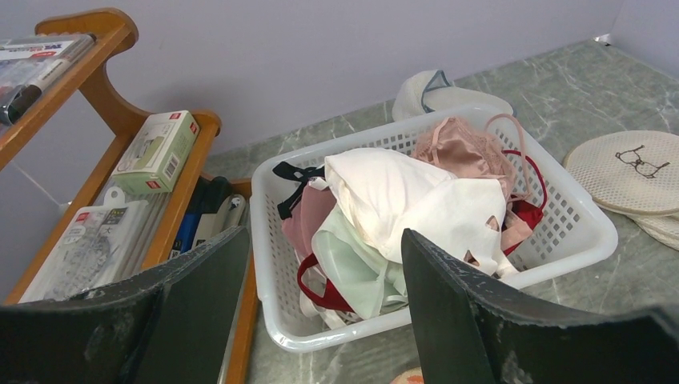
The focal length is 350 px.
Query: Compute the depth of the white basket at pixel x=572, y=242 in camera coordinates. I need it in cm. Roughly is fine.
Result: Estimated at 36 cm.
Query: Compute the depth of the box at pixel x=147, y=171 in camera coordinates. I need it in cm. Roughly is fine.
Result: Estimated at 37 cm.
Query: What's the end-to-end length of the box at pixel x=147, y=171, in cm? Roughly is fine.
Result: Roughly 12 cm.
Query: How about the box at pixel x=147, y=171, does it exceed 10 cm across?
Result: No.
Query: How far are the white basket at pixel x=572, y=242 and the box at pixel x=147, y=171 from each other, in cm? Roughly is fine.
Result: Straight line: 45 cm.
